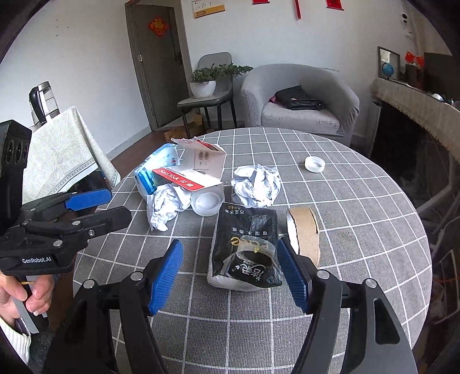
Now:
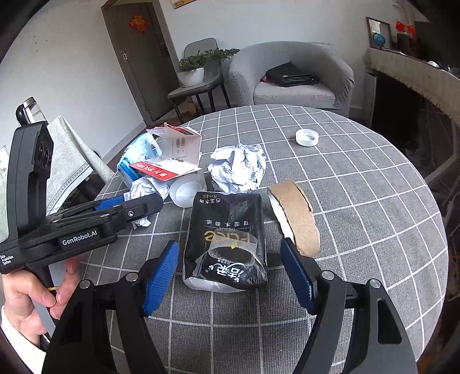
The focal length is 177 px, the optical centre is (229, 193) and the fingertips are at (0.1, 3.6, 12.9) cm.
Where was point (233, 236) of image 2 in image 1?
[255, 243]
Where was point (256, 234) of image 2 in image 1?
[273, 242]
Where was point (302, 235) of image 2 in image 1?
[307, 250]
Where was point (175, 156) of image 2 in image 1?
[196, 167]
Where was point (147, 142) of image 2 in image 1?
[170, 151]
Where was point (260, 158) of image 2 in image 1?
[276, 179]
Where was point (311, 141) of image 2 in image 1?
[318, 168]
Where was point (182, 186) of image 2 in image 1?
[200, 196]
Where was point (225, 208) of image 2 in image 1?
[248, 219]
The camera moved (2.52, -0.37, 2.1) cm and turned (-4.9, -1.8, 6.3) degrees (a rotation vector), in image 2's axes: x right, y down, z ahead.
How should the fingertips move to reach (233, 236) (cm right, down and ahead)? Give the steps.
Same point in image 1: (255, 243)
Lens distortion: small
With the camera's turn undone = (255, 243) rotated by (4.9, 1.8, -6.3) degrees = (265, 224)
Disparity in x = 265 - 233 = 32 px
Pixels from centre = 265 - 229 = 36 px
Depth = (focal length * move right - pixels from centre * move ahead) / disparity = (177 * 2.52 - 36 * 2.1) / 32 = (446.04 - 75.6) / 32 = 370.44 / 32 = 11.6 cm
Right of the camera = (x - centre x) * depth / focal length = (233 - 229) * 11.6 / 177 = 0.3 cm
Down from the camera = (y - centre y) * depth / focal length = (236 - 193) * 11.6 / 177 = 2.8 cm
Offset = (right, down, depth) - fingertips = (0.3, 2.8, 11.6) - (0.1, 3.6, 12.9) = (0.2, -0.8, -1.3) cm
Between the fingers? maybe
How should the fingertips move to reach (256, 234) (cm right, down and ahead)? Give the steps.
Same point in image 1: (273, 242)
Lens distortion: too large to triangulate
Depth ~ 11.6 cm
Right of the camera = (x - centre x) * depth / focal length = (256 - 229) * 11.6 / 177 = 1.8 cm
Down from the camera = (y - centre y) * depth / focal length = (234 - 193) * 11.6 / 177 = 2.7 cm
Offset = (right, down, depth) - fingertips = (1.8, 2.7, 11.6) - (0.1, 3.6, 12.9) = (1.7, -0.9, -1.3) cm
Between the fingers? maybe
